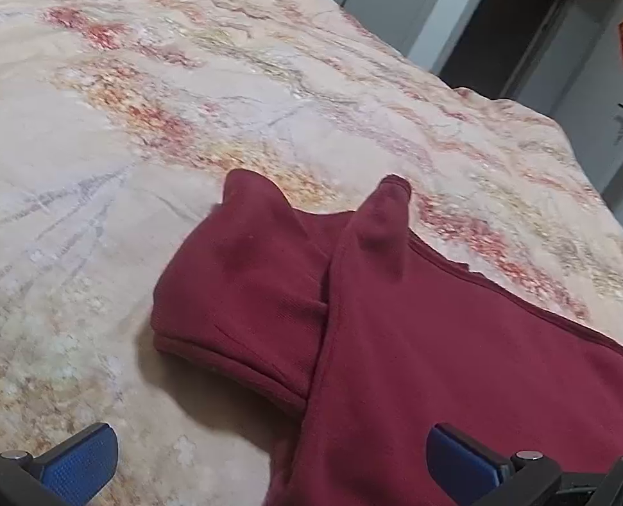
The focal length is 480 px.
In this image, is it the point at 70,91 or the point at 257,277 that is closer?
the point at 257,277

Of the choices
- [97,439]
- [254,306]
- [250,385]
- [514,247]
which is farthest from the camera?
[514,247]

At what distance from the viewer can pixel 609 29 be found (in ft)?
7.561

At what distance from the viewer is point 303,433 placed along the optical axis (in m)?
0.179

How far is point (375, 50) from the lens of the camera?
1.406 meters

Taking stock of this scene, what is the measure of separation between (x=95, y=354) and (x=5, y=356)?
3.9cm

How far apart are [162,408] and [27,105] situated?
269 mm

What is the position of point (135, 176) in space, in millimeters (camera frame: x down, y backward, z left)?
(-53, -299, 114)

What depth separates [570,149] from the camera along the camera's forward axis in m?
1.289

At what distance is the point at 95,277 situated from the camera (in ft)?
0.702

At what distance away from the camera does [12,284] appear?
187 mm

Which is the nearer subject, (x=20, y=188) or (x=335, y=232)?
(x=20, y=188)

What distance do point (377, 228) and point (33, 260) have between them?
0.204 m

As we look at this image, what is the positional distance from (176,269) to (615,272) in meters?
0.716

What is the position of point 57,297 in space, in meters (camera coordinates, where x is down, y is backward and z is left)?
(0.018, -0.194, 0.114)

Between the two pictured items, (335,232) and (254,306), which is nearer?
(254,306)

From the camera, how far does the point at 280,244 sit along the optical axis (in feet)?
0.860

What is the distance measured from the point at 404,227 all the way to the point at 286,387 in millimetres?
168

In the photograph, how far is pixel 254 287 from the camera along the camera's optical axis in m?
0.228

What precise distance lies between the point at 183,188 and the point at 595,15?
4.276 m

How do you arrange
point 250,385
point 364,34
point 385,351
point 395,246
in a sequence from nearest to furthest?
point 250,385 → point 385,351 → point 395,246 → point 364,34

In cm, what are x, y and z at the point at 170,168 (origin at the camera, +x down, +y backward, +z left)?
(-6.1, -32.6, 9.7)

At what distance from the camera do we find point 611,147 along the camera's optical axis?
2062 mm
